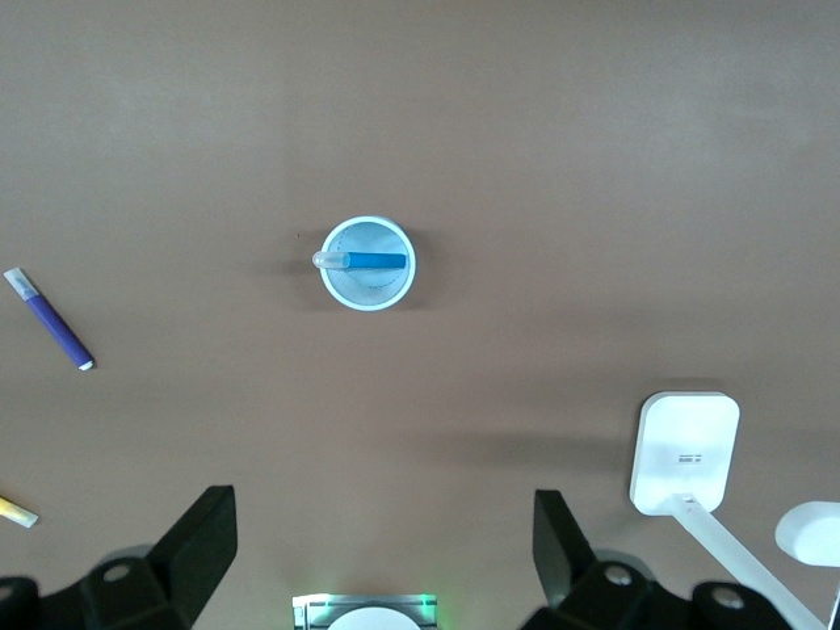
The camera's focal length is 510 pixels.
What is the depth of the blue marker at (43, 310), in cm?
54.6
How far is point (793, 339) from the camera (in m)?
0.620
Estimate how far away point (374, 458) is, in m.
0.639
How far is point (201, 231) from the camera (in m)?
0.561
